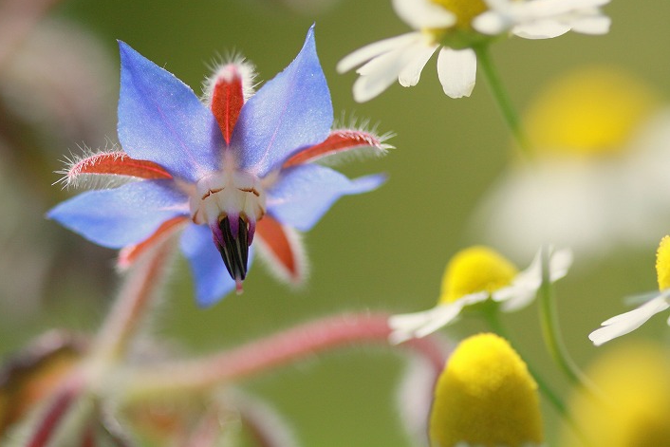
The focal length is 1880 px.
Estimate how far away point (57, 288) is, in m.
0.218
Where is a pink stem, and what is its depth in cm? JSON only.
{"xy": [274, 353], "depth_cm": 17.0}
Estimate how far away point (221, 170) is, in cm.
14.6
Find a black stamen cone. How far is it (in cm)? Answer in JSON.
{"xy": [234, 249], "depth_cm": 14.1}
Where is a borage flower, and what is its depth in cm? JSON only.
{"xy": [219, 168], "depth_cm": 14.6}
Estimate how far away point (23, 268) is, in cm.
21.8
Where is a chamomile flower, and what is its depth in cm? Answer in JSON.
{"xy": [464, 19], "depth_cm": 14.0}
